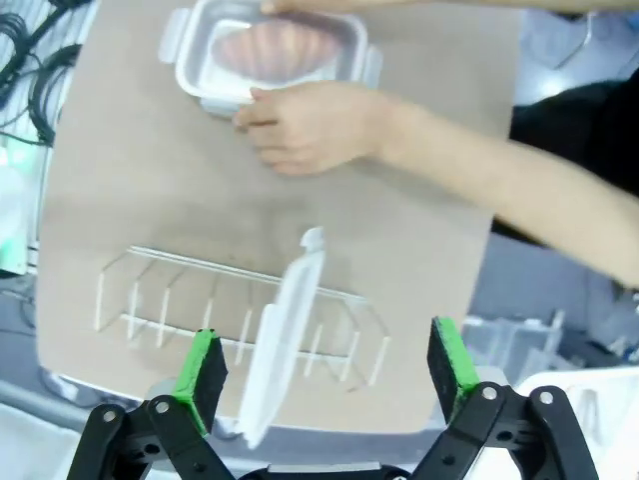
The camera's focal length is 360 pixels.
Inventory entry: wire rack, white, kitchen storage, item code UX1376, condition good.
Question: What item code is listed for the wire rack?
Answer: UX1376

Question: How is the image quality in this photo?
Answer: The image is bright and rather blurry, with washed-out pale areas.

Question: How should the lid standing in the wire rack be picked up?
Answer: Grip its edges gently and lift straight up

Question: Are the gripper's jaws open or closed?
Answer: The gripper is open, with its two jaws spread well apart.

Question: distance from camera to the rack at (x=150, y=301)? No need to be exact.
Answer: 410 millimetres

